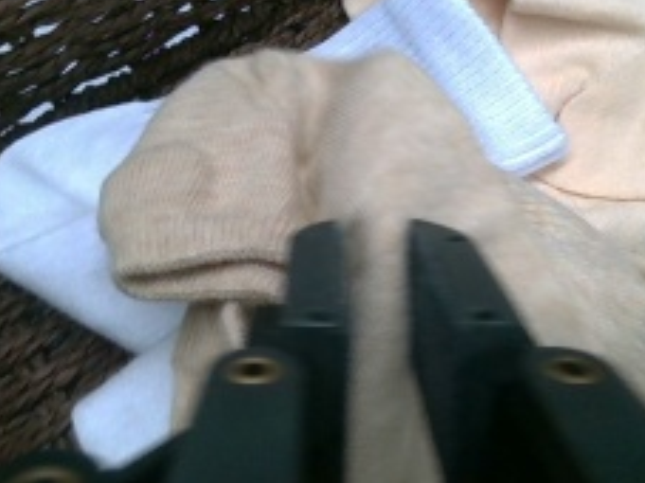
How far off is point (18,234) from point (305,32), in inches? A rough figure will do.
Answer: 4in.
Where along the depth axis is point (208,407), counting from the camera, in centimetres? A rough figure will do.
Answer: 6cm.
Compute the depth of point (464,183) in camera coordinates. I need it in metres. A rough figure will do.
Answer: 0.12m.
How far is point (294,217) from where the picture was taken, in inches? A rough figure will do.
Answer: 4in.
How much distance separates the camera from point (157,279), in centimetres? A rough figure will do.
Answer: 10cm.
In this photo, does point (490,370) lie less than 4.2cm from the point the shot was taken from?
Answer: Nope.
